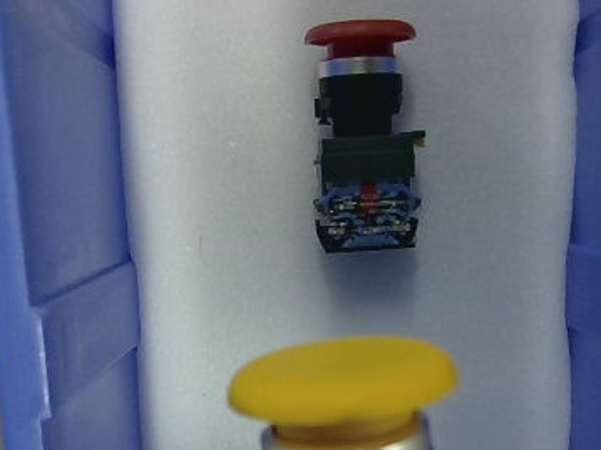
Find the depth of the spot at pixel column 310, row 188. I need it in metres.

0.298 metres

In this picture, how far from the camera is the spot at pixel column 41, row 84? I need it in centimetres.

21.6 centimetres

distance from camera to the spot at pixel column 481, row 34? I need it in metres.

0.296 metres

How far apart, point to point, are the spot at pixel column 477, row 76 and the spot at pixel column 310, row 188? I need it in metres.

0.075 metres

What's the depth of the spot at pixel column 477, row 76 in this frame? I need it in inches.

11.7 inches

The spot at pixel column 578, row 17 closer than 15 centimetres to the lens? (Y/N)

N

